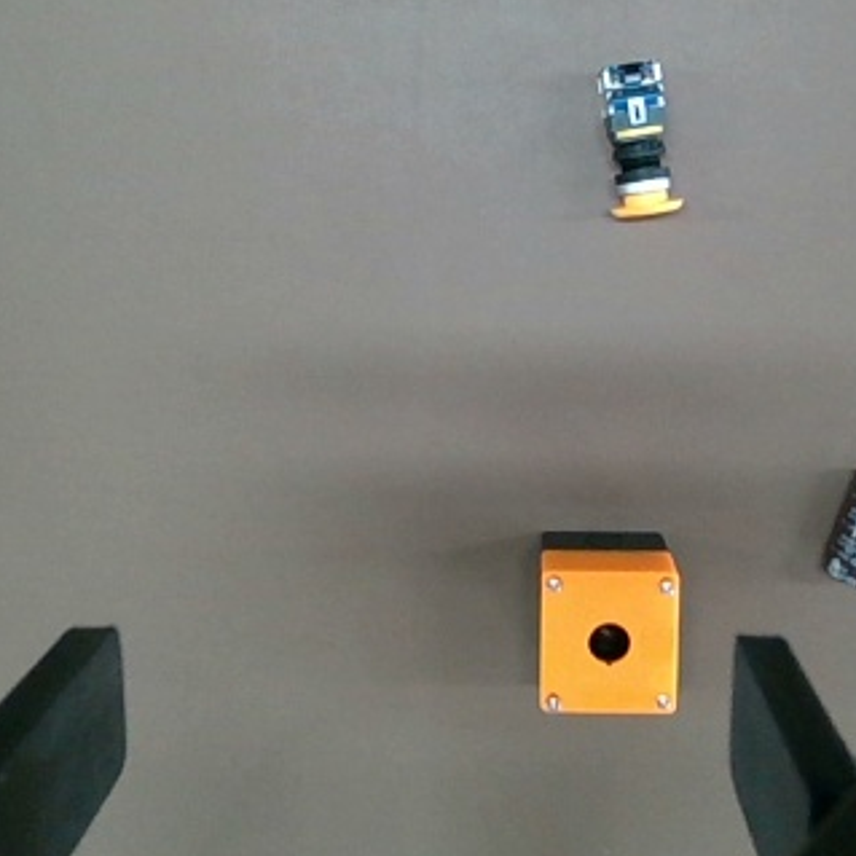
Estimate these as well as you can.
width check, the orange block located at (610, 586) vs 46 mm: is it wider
yes

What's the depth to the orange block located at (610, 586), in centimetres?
54.0

